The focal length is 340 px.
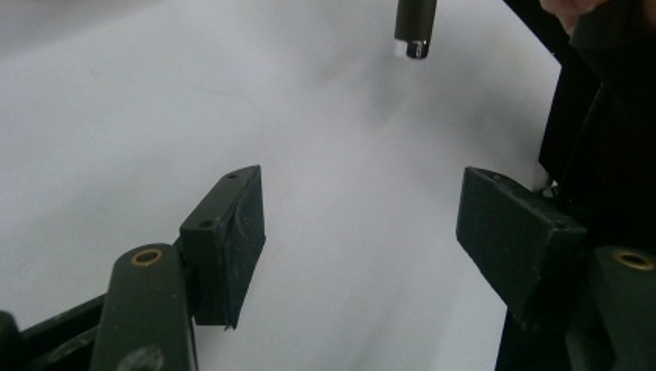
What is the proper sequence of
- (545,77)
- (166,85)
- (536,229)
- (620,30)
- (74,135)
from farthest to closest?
(545,77)
(620,30)
(166,85)
(74,135)
(536,229)

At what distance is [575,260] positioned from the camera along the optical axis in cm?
7.0

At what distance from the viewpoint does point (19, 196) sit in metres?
0.116

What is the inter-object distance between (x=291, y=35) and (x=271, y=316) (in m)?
0.162

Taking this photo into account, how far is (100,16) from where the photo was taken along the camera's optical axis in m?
0.154

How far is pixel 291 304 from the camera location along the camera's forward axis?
0.148 m

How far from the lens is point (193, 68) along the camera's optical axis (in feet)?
0.548

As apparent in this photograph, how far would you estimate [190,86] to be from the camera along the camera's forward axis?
163 millimetres

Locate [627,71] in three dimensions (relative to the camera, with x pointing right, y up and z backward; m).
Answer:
(0.173, 0.066, -0.196)

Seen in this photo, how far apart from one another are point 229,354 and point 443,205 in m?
0.152

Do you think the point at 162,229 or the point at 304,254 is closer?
the point at 162,229

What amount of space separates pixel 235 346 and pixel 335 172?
9.7 centimetres

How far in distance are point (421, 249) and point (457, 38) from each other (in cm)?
21.1

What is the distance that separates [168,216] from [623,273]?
0.460 feet

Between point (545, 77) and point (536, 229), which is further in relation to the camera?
point (545, 77)

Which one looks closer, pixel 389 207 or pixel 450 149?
pixel 389 207

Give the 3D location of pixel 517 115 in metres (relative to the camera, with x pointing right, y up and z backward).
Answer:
(0.171, 0.064, -0.306)

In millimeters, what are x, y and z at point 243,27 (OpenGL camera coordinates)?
(-48, 90, -193)

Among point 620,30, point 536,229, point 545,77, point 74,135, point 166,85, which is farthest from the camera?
point 545,77

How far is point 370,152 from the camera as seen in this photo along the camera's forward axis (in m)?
0.204

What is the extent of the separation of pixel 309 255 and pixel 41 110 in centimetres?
12.2

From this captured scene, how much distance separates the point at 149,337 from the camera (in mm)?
47

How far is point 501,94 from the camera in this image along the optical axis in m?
0.306
